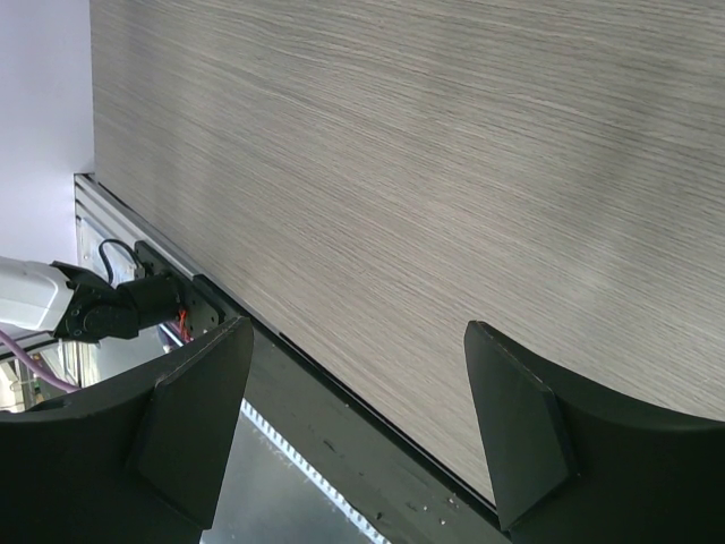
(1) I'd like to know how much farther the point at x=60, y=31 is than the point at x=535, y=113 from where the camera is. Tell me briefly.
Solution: 13.4 inches farther.
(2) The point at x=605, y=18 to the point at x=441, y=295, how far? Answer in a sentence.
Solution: My estimate is 7.6 inches.
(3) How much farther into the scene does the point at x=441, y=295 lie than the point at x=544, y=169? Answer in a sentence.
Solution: It's 2.6 inches farther away.
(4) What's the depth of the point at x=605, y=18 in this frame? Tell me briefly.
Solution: Looks like 9.0 inches.
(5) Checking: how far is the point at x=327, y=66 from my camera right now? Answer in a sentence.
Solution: That's 13.7 inches.
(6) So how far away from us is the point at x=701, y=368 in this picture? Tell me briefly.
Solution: Roughly 9.4 inches.
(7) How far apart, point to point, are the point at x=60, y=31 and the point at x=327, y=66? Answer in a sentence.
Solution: That's roughly 19.4 inches.
